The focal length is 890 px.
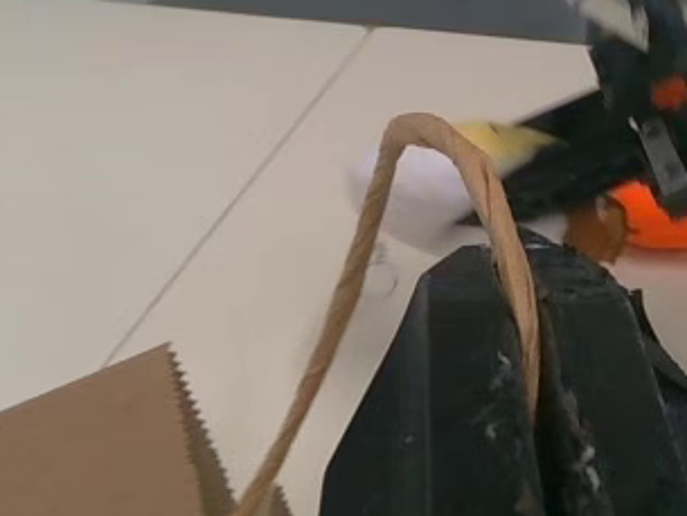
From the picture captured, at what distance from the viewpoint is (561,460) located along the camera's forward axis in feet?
0.199

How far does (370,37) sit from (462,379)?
0.661 meters

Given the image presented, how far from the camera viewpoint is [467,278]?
78 millimetres

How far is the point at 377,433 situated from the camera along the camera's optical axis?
66 millimetres

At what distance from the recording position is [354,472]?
2.52 inches

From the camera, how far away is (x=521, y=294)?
0.237 feet

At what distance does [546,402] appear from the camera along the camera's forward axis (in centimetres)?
6.5

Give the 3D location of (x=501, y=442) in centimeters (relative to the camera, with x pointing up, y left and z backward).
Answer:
(-1.3, -1.1, -6.1)

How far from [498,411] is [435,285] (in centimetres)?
1.7

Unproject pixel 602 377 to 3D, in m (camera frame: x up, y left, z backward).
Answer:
(-0.009, -0.019, -0.065)

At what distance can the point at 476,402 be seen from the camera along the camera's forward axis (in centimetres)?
6.4

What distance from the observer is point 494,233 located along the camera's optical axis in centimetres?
7.8

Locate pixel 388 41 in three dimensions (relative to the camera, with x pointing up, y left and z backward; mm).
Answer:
(170, -36, -691)

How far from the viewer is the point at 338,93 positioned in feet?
2.037
